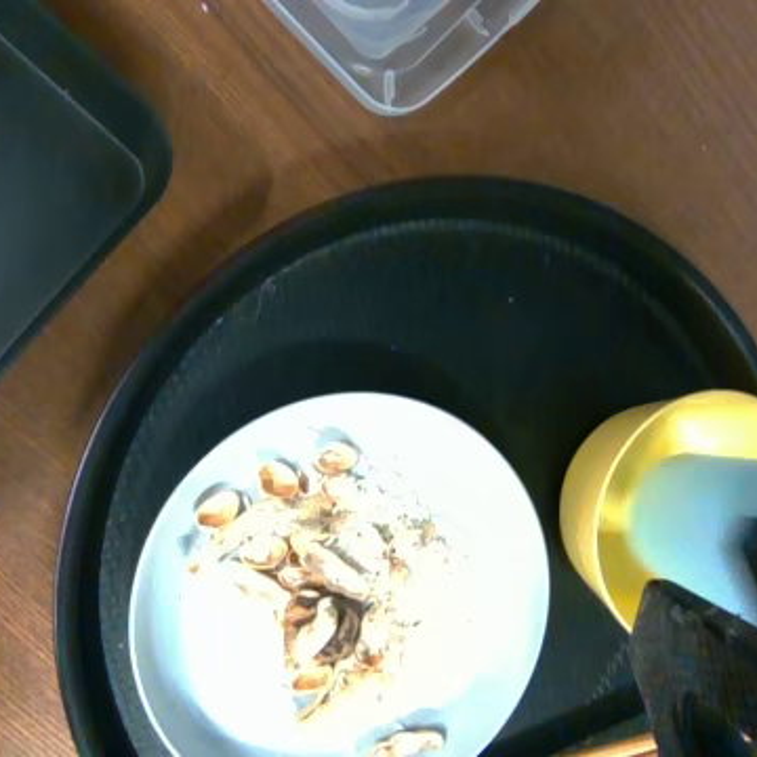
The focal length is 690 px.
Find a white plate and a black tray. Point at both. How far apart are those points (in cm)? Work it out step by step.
White plate: at (207, 659), depth ≈ 29.7 cm
Black tray: at (472, 295), depth ≈ 31.8 cm
Offset in the image plane ≈ 20.1 cm
Depth offset = 31.8 - 29.7 = 2.1 cm
Total distance = √(offset in the image plane² + depth offset²) = √(20.1² + 2.1²) = 20.2 cm
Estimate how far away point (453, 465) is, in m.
0.31
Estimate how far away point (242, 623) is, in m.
0.30
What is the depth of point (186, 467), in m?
0.29
